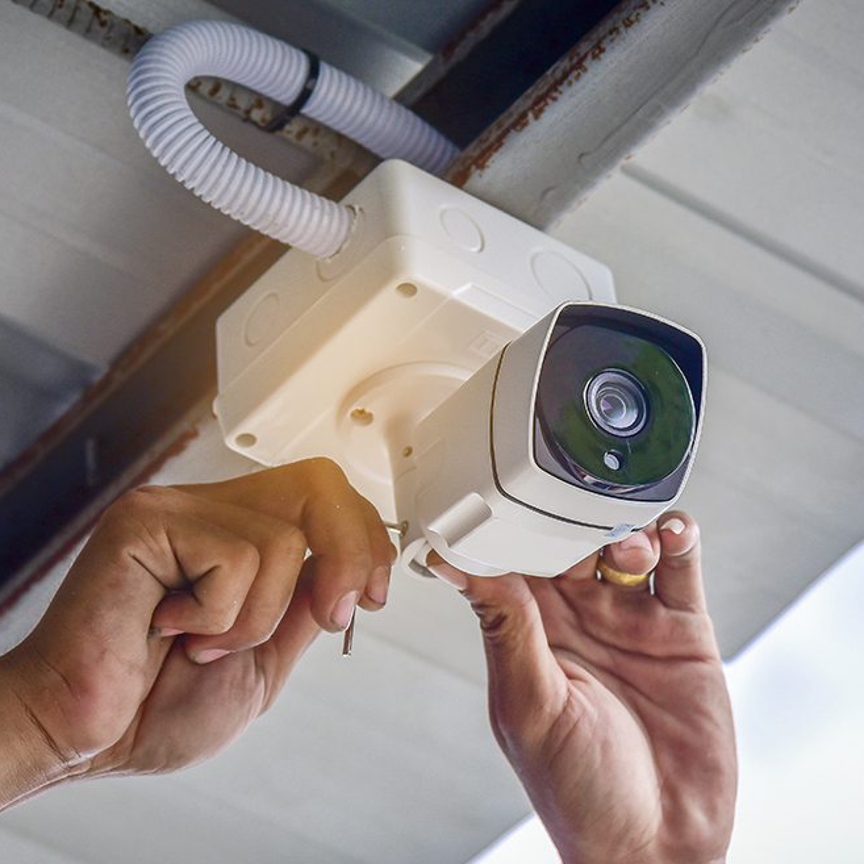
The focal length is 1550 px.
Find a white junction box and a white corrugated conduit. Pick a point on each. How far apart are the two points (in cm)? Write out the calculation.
White junction box: at (385, 324), depth ~ 57.5 cm
White corrugated conduit: at (280, 86), depth ~ 62.3 cm
Difference across the image ~ 10.8 cm
Depth difference = 62.3 - 57.5 = 4.8 cm
Straight-line distance = sqrt(difference across the image**2 + depth difference**2) = sqrt(10.8**2 + 4.8**2) = 11.8 cm
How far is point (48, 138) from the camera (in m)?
0.677
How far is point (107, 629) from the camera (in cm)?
55.5
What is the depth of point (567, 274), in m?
0.610
